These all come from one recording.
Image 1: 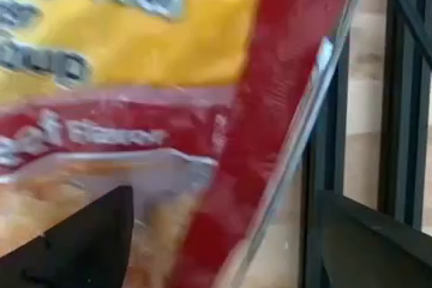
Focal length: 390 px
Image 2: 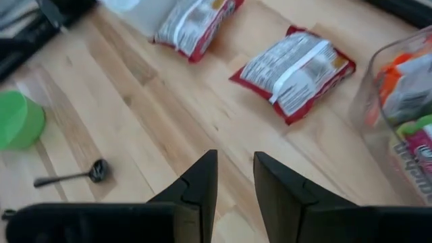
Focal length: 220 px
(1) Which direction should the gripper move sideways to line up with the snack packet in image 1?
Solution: Left.
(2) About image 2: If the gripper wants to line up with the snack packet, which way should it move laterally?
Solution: Right.
